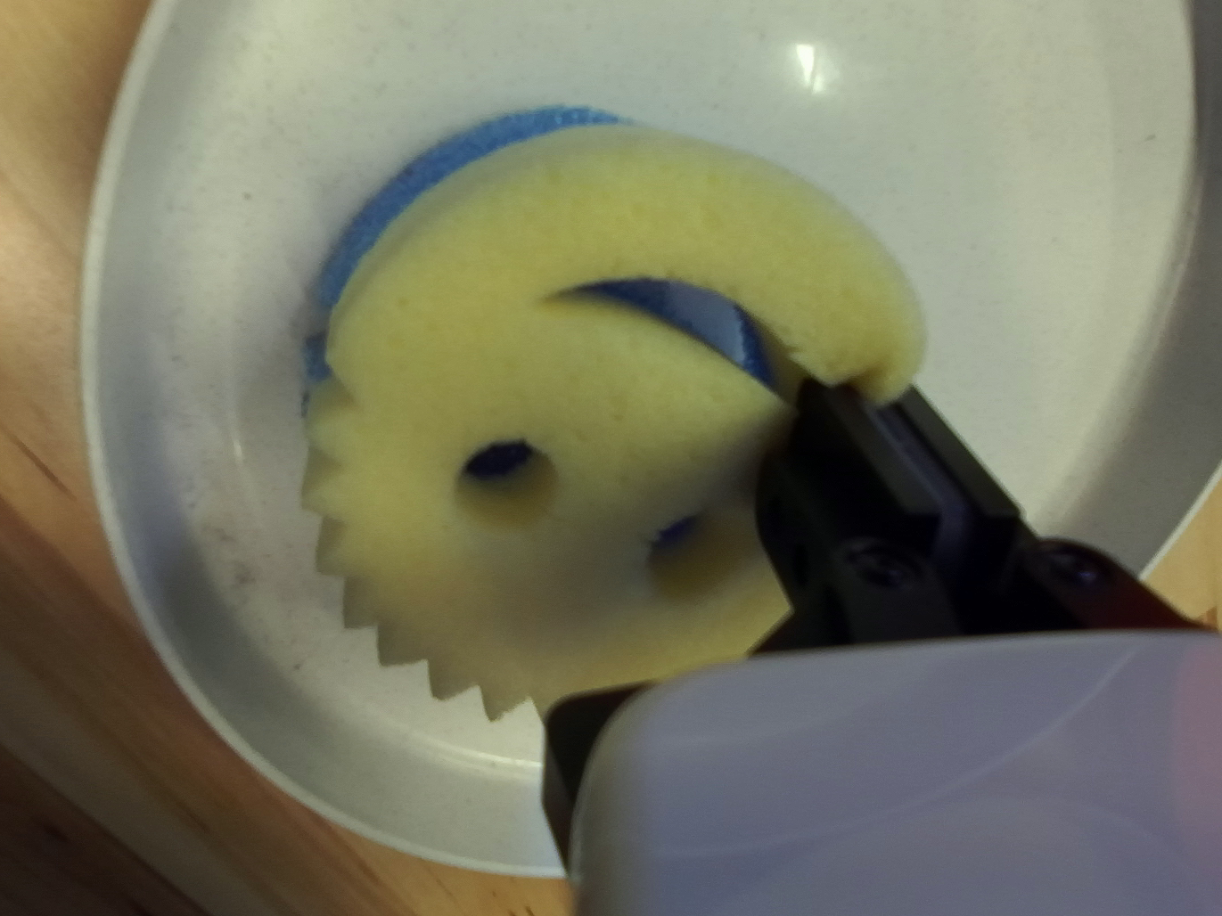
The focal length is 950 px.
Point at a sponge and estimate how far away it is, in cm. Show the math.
Pixel: (541, 433)
Edges: (428, 672), (714, 145)
Size in pixels = sqrt((714 - 428)^2 + (672 - 145)^2) = 600 px
Physical size: about 9.7 cm
Distance = focal length * physical size / size in pixels = 950 * 9.7 / 600 = 15.4 cm
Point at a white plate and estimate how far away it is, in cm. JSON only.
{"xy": [963, 82], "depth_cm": 18.3}
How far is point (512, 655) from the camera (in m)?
0.165
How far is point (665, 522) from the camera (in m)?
0.154
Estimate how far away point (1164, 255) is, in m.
0.217
